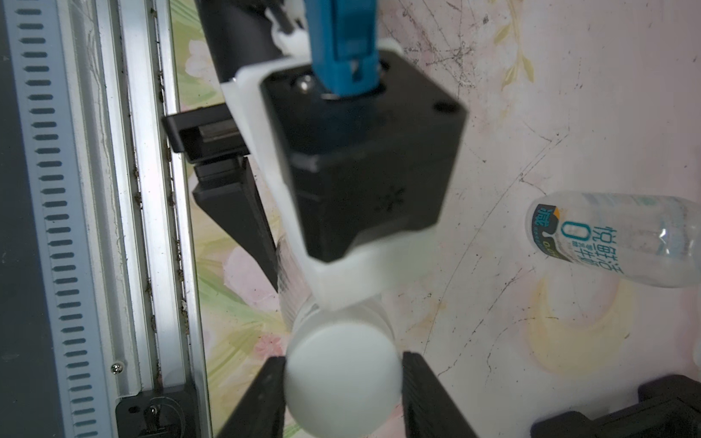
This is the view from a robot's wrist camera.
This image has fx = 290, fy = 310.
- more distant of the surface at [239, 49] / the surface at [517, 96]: The surface at [517, 96].
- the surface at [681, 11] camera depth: 35.0 centimeters.
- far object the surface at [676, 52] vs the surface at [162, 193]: The surface at [676, 52].
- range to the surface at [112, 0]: 24.4 centimeters.
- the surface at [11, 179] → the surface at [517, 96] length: 50.5 centimeters.
